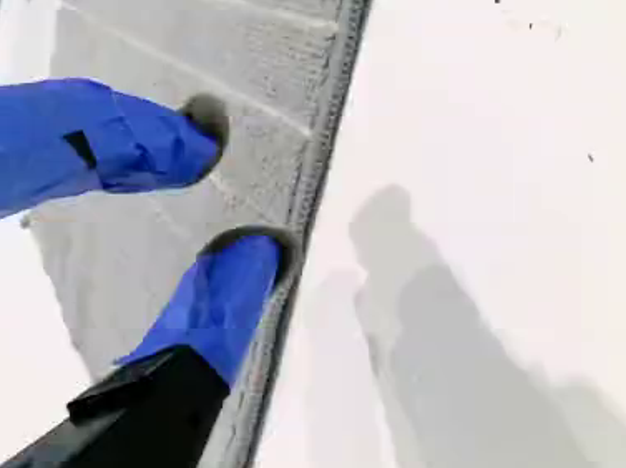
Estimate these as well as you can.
Input: In the actual world, the point at <581, 201> is how far from the point at <417, 465>?
Output: Looks like 58 millimeters.
Input: Estimate depth: the point at <37, 316>.
Output: Maybe 399 millimeters.
Input: depth from camera for the point at <72, 377>
Output: Depth: 327 millimeters.
Input: how much further back is the point at <417, 465> compared to the point at <581, 201>
Output: That's about 29 millimeters.
Input: How far does the point at <153, 42> lie from the point of view of this shot?
Output: Roughly 282 millimeters from the viewpoint.
Input: How far away from the viewer does the point at <123, 22> sit?
Output: About 322 millimeters from the camera.
